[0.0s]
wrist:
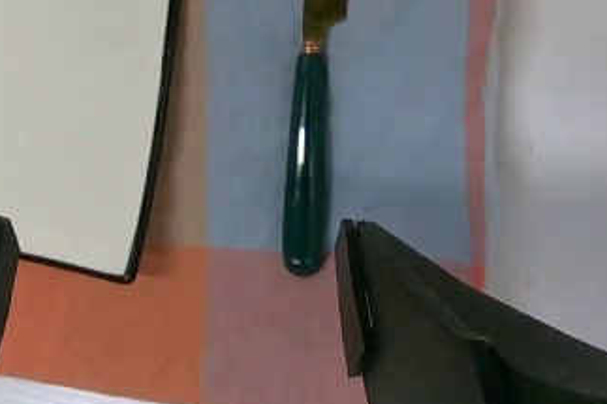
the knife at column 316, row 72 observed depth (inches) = 10
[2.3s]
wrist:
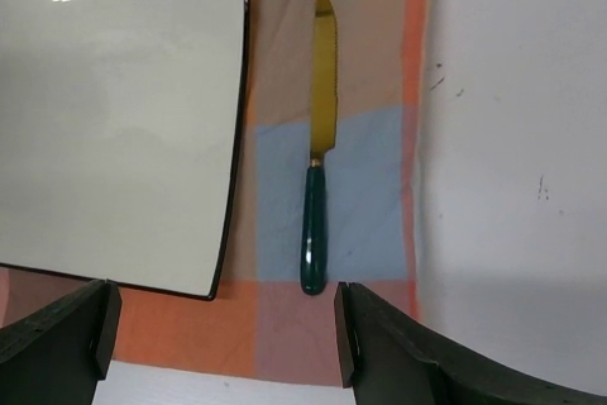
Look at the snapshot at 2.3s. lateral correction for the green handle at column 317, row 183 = right
